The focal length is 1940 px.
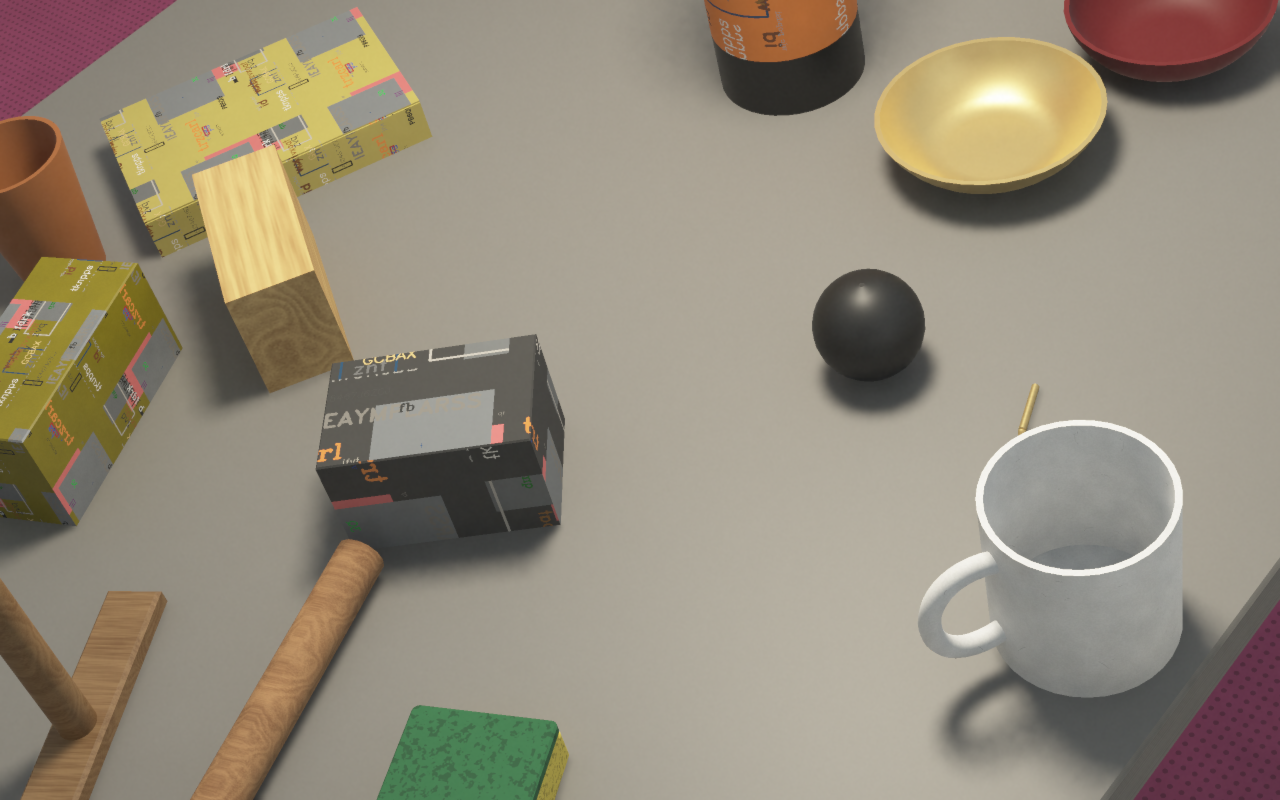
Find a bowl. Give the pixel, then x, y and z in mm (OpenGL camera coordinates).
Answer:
(990, 114), at (200, 163, -1107)

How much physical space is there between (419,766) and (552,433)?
7.77 inches

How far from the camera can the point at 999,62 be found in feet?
3.646

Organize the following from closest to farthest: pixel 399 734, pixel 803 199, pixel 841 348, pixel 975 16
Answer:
pixel 399 734 < pixel 841 348 < pixel 803 199 < pixel 975 16

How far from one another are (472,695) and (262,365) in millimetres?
255

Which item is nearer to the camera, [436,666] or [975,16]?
[436,666]

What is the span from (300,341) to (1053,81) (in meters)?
0.446

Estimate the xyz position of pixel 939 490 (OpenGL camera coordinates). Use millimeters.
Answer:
(144, -44, -933)

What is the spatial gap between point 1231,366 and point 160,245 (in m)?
0.625

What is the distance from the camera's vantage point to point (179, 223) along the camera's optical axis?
1168 mm

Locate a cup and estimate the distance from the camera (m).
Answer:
[41,199], 1.114 m

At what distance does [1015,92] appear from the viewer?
1.109m

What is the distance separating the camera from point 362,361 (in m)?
0.981

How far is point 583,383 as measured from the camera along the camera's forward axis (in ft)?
3.384

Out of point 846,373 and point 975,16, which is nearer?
point 846,373

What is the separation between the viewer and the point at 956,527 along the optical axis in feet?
3.006

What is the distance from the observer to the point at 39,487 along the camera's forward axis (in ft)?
3.328

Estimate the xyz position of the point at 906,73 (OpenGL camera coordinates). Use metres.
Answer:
(0.152, 0.186, -1.105)

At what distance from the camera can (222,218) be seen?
107.6cm
